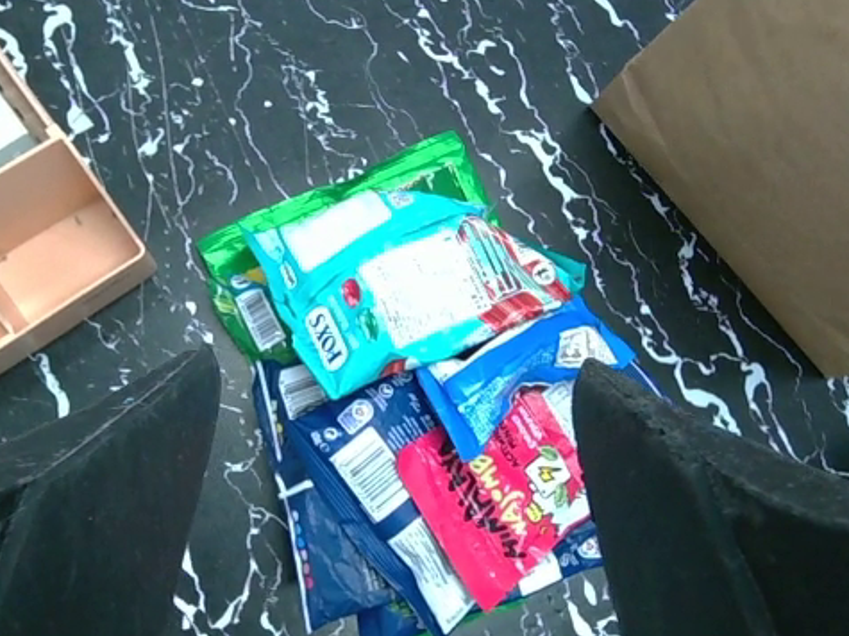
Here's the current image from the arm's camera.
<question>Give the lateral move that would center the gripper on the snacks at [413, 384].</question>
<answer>Right 0.008m</answer>
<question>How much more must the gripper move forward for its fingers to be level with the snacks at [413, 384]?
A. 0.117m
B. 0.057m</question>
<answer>A. 0.117m</answer>
